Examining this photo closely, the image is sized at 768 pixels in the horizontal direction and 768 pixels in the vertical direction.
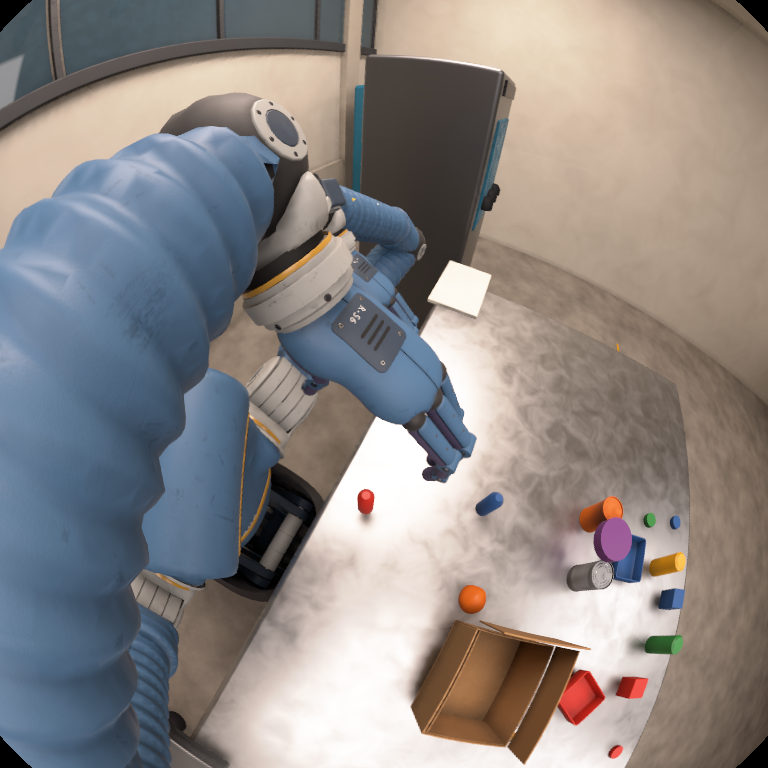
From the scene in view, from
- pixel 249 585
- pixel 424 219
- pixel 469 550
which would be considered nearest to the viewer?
pixel 469 550

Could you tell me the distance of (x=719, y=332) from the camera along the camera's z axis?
6.639 feet

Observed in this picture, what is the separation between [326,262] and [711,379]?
402.8cm

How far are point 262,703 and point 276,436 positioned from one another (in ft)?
1.750

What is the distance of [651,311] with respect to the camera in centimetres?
243.7

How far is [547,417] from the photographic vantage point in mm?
722

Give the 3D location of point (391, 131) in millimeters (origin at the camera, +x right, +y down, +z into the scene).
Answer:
(28, -945, 910)

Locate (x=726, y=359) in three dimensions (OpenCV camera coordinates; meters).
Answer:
(4.106, -0.294, 2.130)

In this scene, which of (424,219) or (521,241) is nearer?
(424,219)

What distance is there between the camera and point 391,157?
99.9 centimetres

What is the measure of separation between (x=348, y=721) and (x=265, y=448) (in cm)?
54.3

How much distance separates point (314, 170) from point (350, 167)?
0.504 meters

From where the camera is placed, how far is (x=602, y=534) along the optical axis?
44.4cm

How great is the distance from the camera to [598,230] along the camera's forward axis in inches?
86.92

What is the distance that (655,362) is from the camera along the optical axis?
6.790 feet

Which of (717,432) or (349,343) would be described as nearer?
(349,343)

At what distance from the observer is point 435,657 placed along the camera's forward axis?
1.349 feet

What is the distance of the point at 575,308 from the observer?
7.669ft

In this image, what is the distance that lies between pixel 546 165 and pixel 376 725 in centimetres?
335.7

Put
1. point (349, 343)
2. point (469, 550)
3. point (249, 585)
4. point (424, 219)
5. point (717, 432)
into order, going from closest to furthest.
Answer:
point (349, 343)
point (469, 550)
point (249, 585)
point (424, 219)
point (717, 432)

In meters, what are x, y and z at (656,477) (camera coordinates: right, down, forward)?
(0.770, 0.264, 0.623)

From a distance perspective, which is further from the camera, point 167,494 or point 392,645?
point 392,645

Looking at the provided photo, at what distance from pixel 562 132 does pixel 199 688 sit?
13.986 feet
